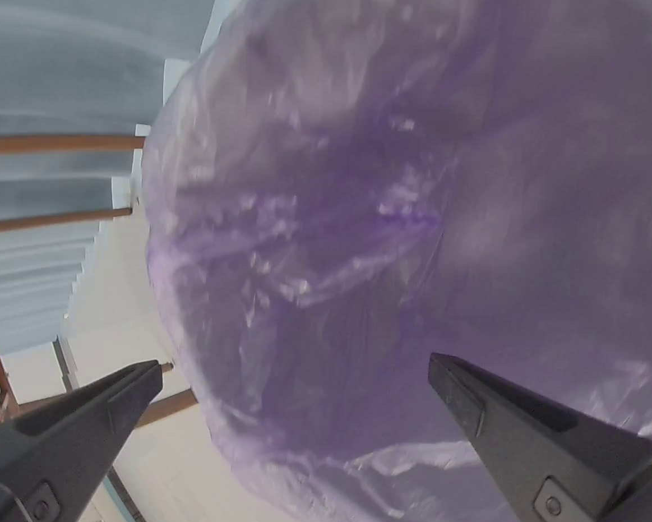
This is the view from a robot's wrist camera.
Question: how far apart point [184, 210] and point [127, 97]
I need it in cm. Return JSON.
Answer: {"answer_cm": 47.7}

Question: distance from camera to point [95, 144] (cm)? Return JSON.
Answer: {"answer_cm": 33.2}

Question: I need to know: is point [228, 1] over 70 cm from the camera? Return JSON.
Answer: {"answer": false}

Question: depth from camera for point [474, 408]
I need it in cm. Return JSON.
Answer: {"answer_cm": 7.3}

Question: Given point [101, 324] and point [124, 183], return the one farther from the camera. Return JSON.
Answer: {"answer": "point [101, 324]"}

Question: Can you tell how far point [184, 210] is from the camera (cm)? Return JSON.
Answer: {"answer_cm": 12.5}

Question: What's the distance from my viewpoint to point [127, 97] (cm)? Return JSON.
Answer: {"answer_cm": 39.6}

